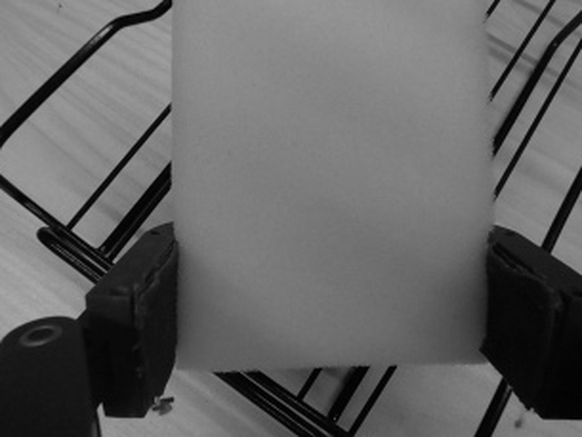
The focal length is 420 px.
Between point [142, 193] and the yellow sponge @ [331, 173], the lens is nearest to the yellow sponge @ [331, 173].
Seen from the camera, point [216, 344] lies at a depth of 0.089 metres.
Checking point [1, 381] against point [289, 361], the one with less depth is point [1, 381].
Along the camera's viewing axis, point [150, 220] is 0.165 metres out.
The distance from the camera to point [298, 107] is 0.088 metres.
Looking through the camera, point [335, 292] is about 0.088 metres away.
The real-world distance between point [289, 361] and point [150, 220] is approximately 0.098 metres.
